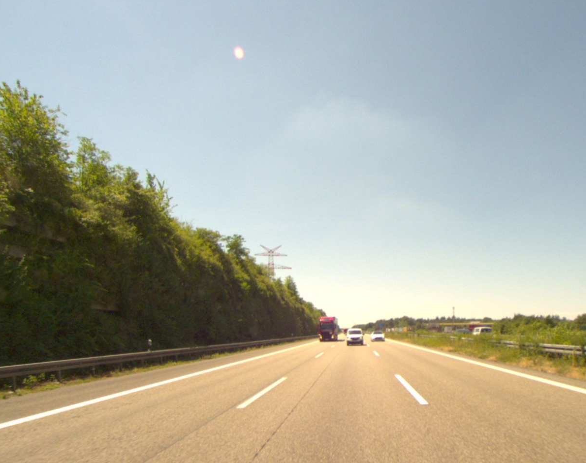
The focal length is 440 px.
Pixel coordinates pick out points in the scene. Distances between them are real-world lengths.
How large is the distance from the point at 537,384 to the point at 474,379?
7.03ft

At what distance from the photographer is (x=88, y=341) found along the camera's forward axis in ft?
66.0

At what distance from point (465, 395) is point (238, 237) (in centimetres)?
5387

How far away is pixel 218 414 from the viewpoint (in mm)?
8753

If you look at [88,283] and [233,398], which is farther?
[88,283]

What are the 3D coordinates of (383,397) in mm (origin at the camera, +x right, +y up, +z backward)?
(2184, -3975, -10005)

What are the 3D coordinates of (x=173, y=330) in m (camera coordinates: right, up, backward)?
(-7.60, -6.44, -28.94)

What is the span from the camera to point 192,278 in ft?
124

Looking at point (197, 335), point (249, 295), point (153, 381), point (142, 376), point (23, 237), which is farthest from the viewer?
point (249, 295)

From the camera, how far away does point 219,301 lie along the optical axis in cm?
4392

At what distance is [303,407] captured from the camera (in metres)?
9.06

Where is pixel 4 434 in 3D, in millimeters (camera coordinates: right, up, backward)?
(-5222, -3680, -8086)

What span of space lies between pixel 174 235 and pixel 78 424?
31525 mm

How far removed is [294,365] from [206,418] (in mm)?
12552

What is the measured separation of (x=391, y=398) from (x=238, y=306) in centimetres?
4090

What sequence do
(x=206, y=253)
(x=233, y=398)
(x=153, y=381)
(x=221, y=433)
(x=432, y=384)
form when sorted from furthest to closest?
(x=206, y=253) > (x=153, y=381) > (x=432, y=384) > (x=233, y=398) > (x=221, y=433)

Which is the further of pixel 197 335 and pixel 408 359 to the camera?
pixel 197 335

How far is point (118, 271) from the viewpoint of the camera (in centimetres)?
2639

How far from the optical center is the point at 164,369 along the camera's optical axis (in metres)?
20.9

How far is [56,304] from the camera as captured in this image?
778 inches

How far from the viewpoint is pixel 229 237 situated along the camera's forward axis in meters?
62.1

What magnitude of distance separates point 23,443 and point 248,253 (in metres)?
54.1

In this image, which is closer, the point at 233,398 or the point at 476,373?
the point at 233,398
